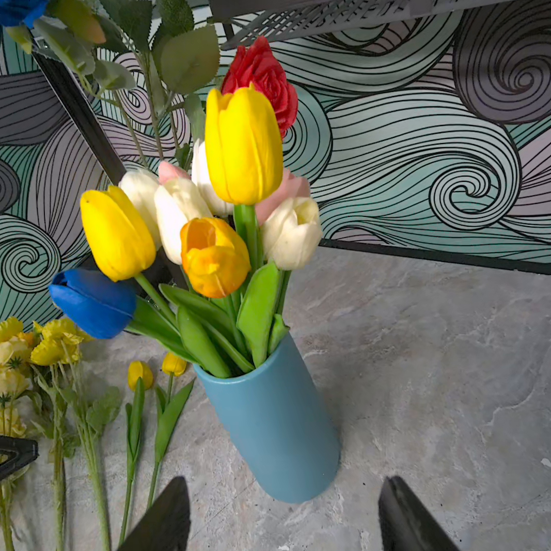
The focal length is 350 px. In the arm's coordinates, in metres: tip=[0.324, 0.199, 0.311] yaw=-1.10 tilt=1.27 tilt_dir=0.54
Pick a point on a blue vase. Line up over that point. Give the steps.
Blue vase: at (269, 408)
Spot straight below the gripper: below the image
Error right in the image ≈ -0.040 m
Error up in the image ≈ 0.101 m
Image right, in the arm's axes = (cos(yaw), sin(yaw)) = (cos(-1.10), sin(-1.10)) = (0.454, -0.891)
Image up, in the arm's axes = (-sin(yaw), cos(yaw)) = (0.891, 0.454)
Move = error right × image right + error up × image up = -0.040 × (0.454, -0.891) + 0.101 × (0.891, 0.454) = (0.072, 0.081) m
New position = tip + move = (0.324, 0.199) + (0.072, 0.081) = (0.396, 0.280) m
Distance to move = √(0.072² + 0.081²) = 0.108 m
Lined up already (within 0.02 m)? 0.108 ≥ 0.02, so no
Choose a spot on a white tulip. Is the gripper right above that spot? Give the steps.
White tulip: at (290, 230)
Spot straight below the gripper: below the image
Error right in the image ≈ 0.004 m
Error up in the image ≈ 0.114 m
Image right, in the arm's axes = (cos(yaw), sin(yaw)) = (cos(-1.10), sin(-1.10)) = (0.454, -0.891)
Image up, in the arm's axes = (-sin(yaw), cos(yaw)) = (0.891, 0.454)
Move = error right × image right + error up × image up = 0.004 × (0.454, -0.891) + 0.114 × (0.891, 0.454) = (0.103, 0.048) m
New position = tip + move = (0.324, 0.199) + (0.103, 0.048) = (0.427, 0.247) m
Distance to move = √(0.103² + 0.048²) = 0.114 m
Lined up (within 0.02 m)? 0.114 ≥ 0.02, so no
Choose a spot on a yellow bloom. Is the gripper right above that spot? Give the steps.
Yellow bloom: at (215, 249)
Spot straight below the gripper: below the image
Error right in the image ≈ -0.027 m
Error up in the image ≈ 0.091 m
Image right, in the arm's axes = (cos(yaw), sin(yaw)) = (cos(-1.10), sin(-1.10)) = (0.454, -0.891)
Image up, in the arm's axes = (-sin(yaw), cos(yaw)) = (0.891, 0.454)
Move = error right × image right + error up × image up = -0.027 × (0.454, -0.891) + 0.091 × (0.891, 0.454) = (0.069, 0.065) m
New position = tip + move = (0.324, 0.199) + (0.069, 0.065) = (0.393, 0.264) m
Distance to move = √(0.069² + 0.065²) = 0.095 m
Lined up (within 0.02 m)? 0.095 ≥ 0.02, so no
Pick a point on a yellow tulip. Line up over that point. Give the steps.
Yellow tulip: at (242, 126)
Spot straight below the gripper: below the image
Error right in the image ≈ -0.003 m
Error up in the image ≈ 0.108 m
Image right, in the arm's axes = (cos(yaw), sin(yaw)) = (cos(-1.10), sin(-1.10)) = (0.454, -0.891)
Image up, in the arm's axes = (-sin(yaw), cos(yaw)) = (0.891, 0.454)
Move = error right × image right + error up × image up = -0.003 × (0.454, -0.891) + 0.108 × (0.891, 0.454) = (0.095, 0.052) m
New position = tip + move = (0.324, 0.199) + (0.095, 0.052) = (0.419, 0.251) m
Distance to move = √(0.095² + 0.052²) = 0.108 m
Lined up already (within 0.02 m)? 0.108 ≥ 0.02, so no
